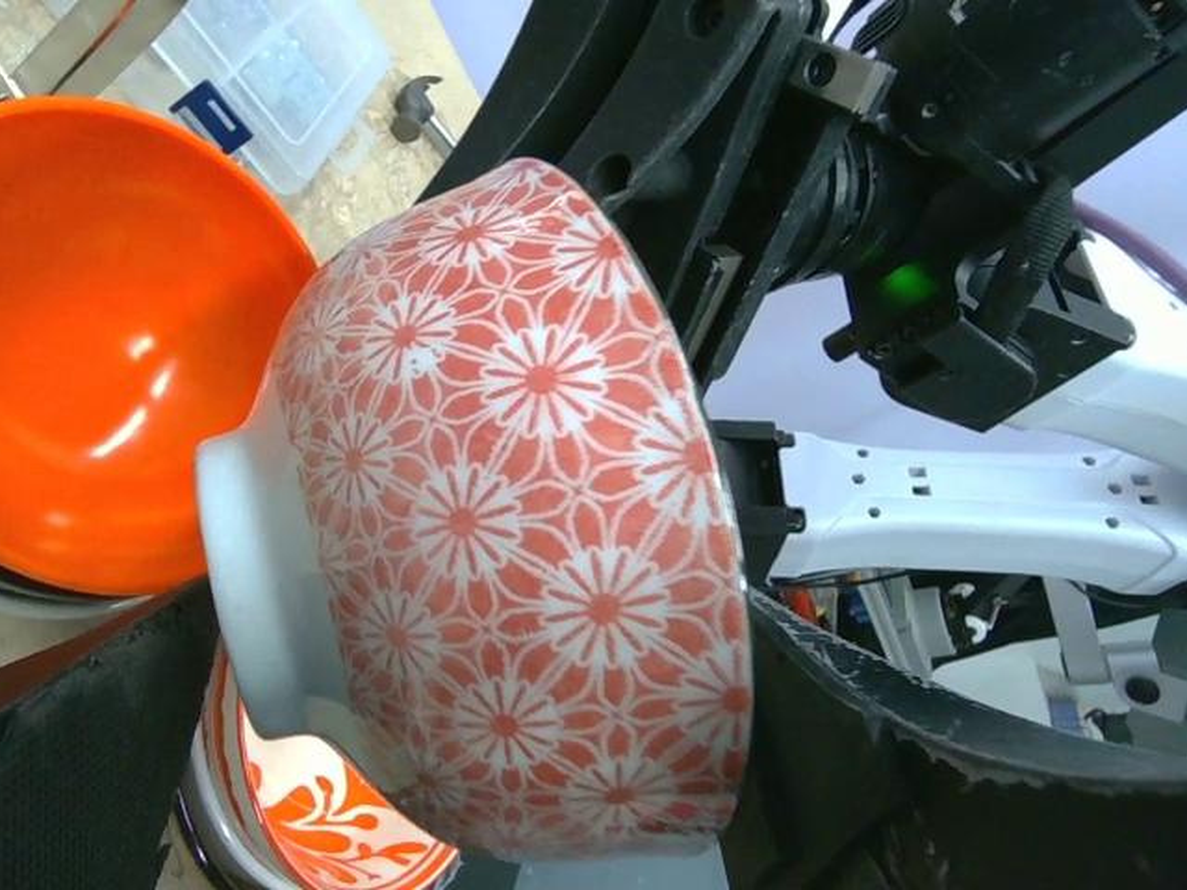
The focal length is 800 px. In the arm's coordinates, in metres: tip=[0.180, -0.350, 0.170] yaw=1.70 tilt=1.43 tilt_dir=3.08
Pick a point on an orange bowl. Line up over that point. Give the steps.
Orange bowl: pixel (76, 267)
Spot straight below the gripper: (26, 695)
Offset right in the image: about -0.049 m (measured parallel to the ground, though from here the point appears right of the landing spot)
Offset up in the image: about 0.090 m
Image right, in the arm's axes = (cos(yaw), sin(yaw)) = (cos(1.70), sin(1.70)) = (-0.129, 0.992)
Image up, in the arm's axes = (-sin(yaw), cos(yaw)) = (-0.992, -0.129)
Move = offset right * image right + offset up * image up = -0.049 * (-0.129, 0.992) + 0.090 * (-0.992, -0.129) = (-0.083, -0.060) m
Goal = tip + move = (0.180, -0.350) + (-0.083, -0.060) = (0.097, -0.410) m
Length of the move = sqrt((-0.083)^2 + (-0.060)^2) = 0.102 m
Lined up already (within 0.02 m)? 0.102 >= 0.02, so no
